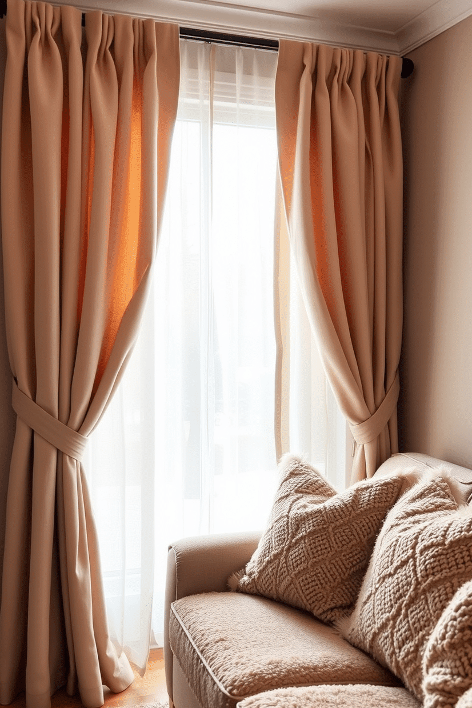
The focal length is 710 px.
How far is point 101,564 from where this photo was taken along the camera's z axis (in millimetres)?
2726

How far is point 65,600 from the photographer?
8.47 ft

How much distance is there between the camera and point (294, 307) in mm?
3001

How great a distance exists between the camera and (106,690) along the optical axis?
2629 millimetres

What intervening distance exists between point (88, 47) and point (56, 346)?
1.09m

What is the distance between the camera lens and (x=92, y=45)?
2.62 metres

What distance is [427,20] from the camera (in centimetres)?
289

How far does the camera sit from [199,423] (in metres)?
2.88

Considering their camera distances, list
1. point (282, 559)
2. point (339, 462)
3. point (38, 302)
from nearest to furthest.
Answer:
point (282, 559) < point (38, 302) < point (339, 462)

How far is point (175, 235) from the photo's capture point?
2.85 metres

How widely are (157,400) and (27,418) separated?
1.71 ft

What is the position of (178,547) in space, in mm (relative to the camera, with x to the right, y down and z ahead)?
(-193, 643, 2353)

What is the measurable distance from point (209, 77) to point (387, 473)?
171 cm

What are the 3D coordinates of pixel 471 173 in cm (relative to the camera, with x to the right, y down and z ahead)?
(88, -67, 268)

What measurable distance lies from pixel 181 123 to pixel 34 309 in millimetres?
945

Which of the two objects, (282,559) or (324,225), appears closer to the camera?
(282,559)

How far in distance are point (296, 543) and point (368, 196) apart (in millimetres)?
1571

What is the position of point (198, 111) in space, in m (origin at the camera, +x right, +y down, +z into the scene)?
(-0.15, -0.97, 2.89)

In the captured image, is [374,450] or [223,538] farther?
[374,450]

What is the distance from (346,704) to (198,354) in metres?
1.61

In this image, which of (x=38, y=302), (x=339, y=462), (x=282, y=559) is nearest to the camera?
(x=282, y=559)

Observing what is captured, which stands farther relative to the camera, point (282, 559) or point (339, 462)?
point (339, 462)

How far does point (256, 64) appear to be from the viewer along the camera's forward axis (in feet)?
9.65
